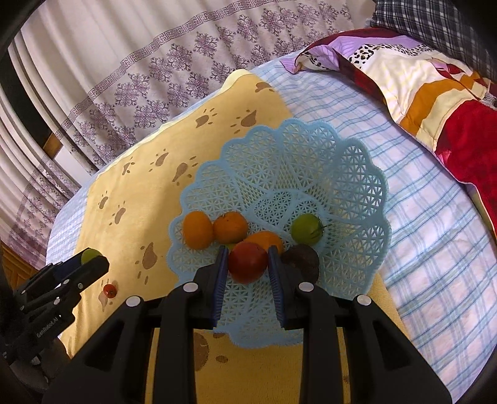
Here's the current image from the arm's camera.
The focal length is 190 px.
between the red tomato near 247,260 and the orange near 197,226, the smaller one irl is the red tomato.
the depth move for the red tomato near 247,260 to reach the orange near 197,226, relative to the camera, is farther
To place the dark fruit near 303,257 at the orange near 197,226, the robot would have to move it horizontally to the left in the image.
